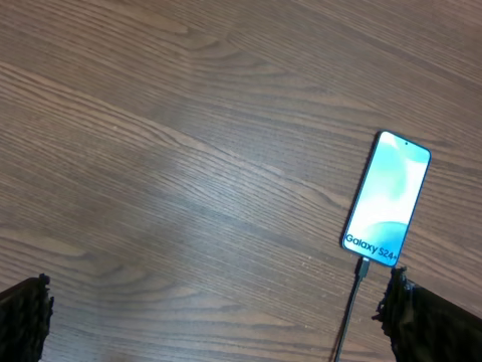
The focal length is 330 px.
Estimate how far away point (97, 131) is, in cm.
36.5
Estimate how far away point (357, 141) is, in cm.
40.8
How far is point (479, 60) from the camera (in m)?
0.44
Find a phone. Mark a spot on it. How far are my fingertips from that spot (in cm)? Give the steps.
Where the fingertips would meet: pixel (204, 297), depth: about 9.5 cm
Phone: pixel (375, 232), depth: about 39.4 cm
Ahead = object depth - fingertip depth = 39.4 - 9.5 = 29.9 cm
Right of the fingertips: about 20.4 cm
Down from the fingertips: about 2.8 cm
Straight-line distance = sqrt(ahead^2 + right^2 + down^2) = sqrt(29.9^2 + 20.4^2 + 2.8^2) = 36.3 cm
